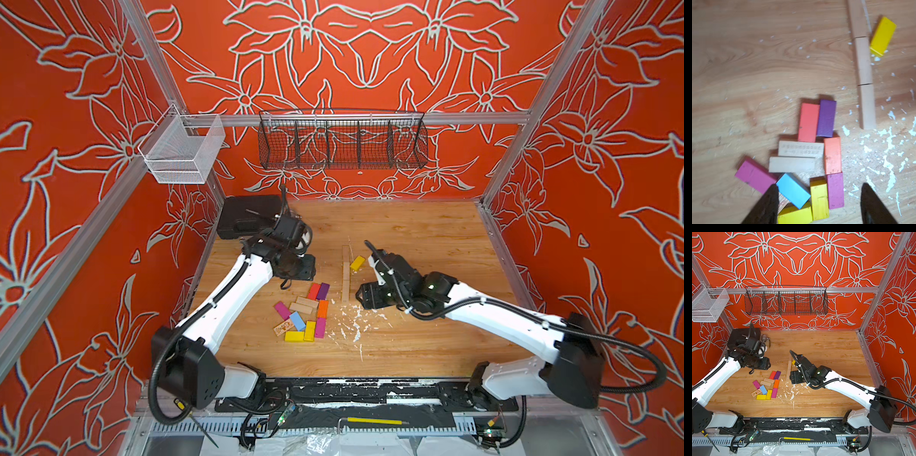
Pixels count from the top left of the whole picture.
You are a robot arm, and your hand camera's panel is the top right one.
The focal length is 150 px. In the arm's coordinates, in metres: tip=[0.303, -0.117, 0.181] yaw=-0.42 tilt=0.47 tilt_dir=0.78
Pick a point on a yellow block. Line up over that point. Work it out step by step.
Yellow block: pixel (882, 36)
Spot straight below the gripper: (802, 137)
Gap right in the picture ≈ 0.141 m
Gap up in the picture ≈ 0.165 m
Picture right, in the arm's axes = (cos(yaw), sin(yaw)) = (cos(-0.42), sin(-0.42)) = (0.913, -0.408)
Picture up, in the arm's axes = (-sin(yaw), cos(yaw)) = (0.408, 0.913)
Move = gap right × picture right + gap up × picture up = 0.141 × (0.913, -0.408) + 0.165 × (0.408, 0.913) = (0.196, 0.093) m
Goal = tip + move = (0.303, -0.117) + (0.196, 0.093) = (0.499, -0.024) m
Distance to move = √(0.196² + 0.093²) = 0.217 m
Lined up already (within 0.02 m)? 0.217 ≥ 0.02, so no
